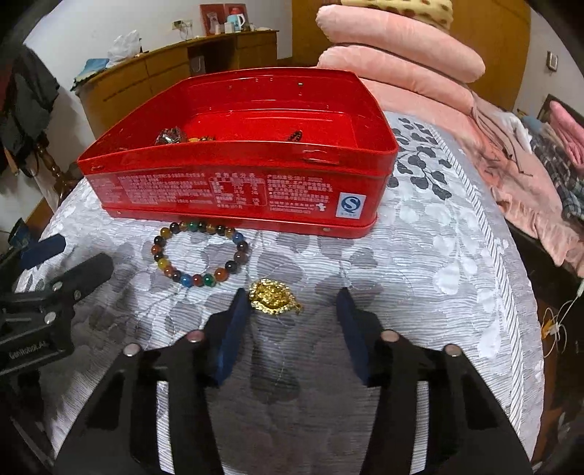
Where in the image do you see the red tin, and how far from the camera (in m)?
(234, 190), 0.127 m

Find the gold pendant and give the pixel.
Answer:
[275,296]

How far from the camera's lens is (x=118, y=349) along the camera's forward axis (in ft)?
0.316

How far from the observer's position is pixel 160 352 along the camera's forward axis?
0.068 meters

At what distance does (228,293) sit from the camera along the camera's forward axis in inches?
4.99

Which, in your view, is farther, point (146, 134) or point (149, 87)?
point (149, 87)

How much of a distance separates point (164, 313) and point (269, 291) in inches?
2.64

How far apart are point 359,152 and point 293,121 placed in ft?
0.664

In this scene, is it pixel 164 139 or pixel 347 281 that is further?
pixel 164 139

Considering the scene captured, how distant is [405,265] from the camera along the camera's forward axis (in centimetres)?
13.7

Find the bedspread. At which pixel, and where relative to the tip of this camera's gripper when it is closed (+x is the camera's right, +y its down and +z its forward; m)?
(437,256), offset (0.104, -0.025, 0.010)

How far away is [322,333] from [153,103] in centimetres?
29.7

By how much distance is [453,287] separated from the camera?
12.4cm

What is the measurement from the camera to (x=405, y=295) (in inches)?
4.86

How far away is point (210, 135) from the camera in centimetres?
24.8

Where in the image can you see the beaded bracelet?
(203, 252)

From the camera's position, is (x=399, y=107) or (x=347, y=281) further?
(x=399, y=107)

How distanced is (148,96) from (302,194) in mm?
1656

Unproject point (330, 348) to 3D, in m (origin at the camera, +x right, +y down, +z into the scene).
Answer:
(0.020, 0.057, 0.107)

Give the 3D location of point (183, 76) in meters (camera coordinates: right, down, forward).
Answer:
(-0.830, -1.231, 1.208)

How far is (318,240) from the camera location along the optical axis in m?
0.149
